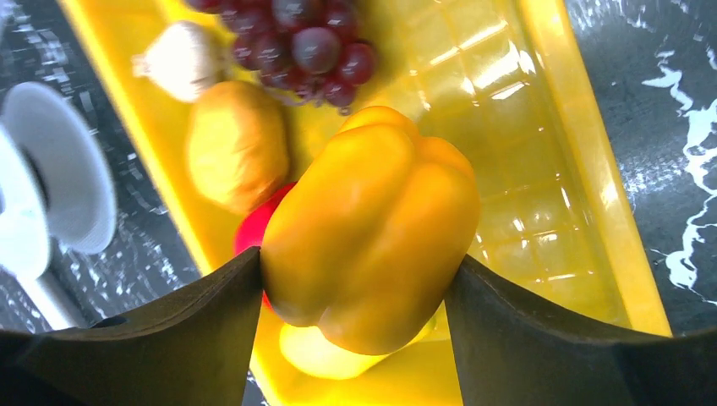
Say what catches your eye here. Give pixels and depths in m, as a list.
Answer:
- yellow tray (584, 168): 0.134 m
- yellow bell pepper (371, 228): 0.111 m

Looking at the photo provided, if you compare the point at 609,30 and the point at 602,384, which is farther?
the point at 609,30

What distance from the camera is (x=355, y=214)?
4.28 inches

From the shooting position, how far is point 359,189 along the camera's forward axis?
4.27 inches

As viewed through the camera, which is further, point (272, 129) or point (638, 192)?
point (272, 129)

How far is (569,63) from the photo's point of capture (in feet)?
0.409

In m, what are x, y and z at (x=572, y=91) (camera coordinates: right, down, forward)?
(0.075, -0.040, 0.127)

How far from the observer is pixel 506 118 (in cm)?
19.4

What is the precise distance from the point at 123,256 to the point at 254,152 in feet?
0.977

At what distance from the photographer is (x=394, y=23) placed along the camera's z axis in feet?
0.667

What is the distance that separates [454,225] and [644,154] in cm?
12.7

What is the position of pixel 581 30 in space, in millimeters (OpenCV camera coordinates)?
(104, -82, 170)

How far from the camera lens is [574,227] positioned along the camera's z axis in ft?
0.643

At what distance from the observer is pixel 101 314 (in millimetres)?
487

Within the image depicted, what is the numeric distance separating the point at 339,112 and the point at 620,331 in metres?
0.189

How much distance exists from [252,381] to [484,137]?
0.338 meters

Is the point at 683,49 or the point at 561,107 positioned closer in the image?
the point at 561,107

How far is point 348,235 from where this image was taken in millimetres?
111
